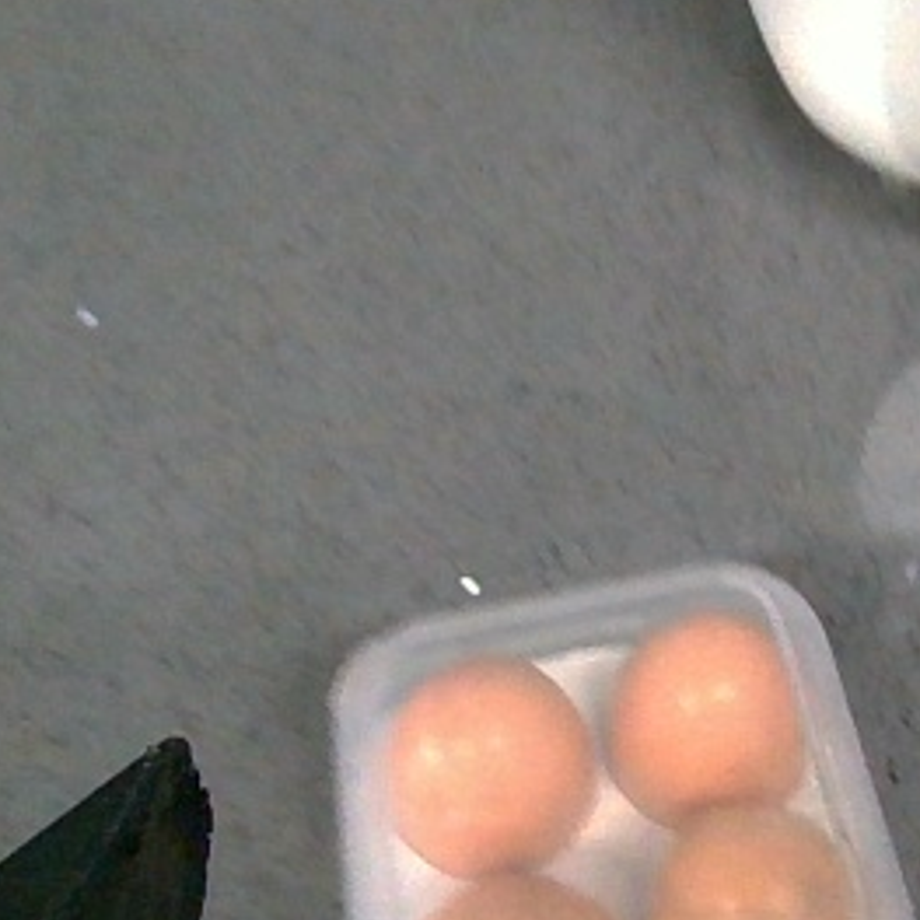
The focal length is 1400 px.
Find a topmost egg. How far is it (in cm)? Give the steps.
Pixel: (701, 704)
Opposite edges: (611, 735), (796, 695)
Size in the image = √((796 − 611)² + (735 − 695)²) = 189 px
Real size ≈ 3.7 cm
Depth = focal length × real size / size in the image = 1400 × 3.7 / 189 = 27.4 cm
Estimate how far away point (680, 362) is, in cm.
40.1
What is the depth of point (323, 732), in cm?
32.9
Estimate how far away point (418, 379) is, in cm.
39.7
